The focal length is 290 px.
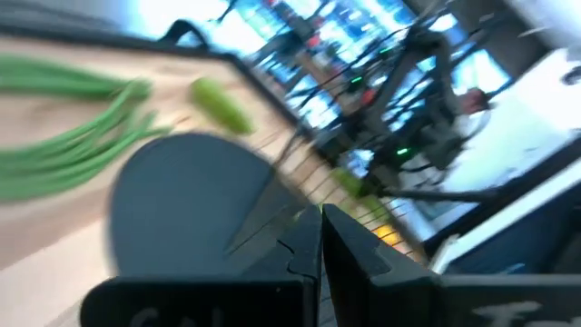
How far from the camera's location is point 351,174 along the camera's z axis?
74.2cm

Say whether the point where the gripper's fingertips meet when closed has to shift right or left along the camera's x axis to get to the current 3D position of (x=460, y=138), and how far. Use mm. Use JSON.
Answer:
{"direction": "right", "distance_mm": 289}

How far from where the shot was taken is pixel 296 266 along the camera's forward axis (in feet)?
0.20

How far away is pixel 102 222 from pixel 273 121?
0.51 meters

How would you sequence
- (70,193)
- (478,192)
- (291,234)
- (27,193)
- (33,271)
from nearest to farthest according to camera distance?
1. (291,234)
2. (33,271)
3. (27,193)
4. (70,193)
5. (478,192)

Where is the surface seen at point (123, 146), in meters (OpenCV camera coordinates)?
(-0.182, -0.021, 0.313)

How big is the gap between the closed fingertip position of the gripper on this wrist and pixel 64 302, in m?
0.20

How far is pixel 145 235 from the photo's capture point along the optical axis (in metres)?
0.27

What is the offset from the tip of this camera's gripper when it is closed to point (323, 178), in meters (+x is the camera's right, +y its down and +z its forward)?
(0.060, 0.008, 0.572)

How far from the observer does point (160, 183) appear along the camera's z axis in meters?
0.32

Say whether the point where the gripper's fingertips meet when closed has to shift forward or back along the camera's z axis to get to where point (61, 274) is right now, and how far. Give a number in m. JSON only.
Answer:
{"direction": "forward", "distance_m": 0.092}

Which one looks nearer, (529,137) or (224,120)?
(224,120)

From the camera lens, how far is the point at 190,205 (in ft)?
1.08

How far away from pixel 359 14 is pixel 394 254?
2.93 metres

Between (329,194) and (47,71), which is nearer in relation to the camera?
(47,71)

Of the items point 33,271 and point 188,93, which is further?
point 188,93

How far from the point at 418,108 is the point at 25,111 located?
58.0 centimetres

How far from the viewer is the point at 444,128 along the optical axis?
53.0cm

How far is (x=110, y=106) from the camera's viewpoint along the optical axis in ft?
1.14

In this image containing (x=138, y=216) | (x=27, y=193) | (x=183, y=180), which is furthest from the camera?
(x=183, y=180)

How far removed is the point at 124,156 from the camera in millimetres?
313

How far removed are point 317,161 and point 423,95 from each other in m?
0.28

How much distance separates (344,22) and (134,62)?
257.1cm

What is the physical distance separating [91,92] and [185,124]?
0.13 meters

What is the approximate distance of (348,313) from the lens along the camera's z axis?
74 millimetres

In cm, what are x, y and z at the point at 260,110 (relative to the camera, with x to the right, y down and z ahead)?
(-8.0, -13.5, 70.5)

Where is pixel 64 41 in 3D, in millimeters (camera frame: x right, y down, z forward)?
(-289, -158, 366)
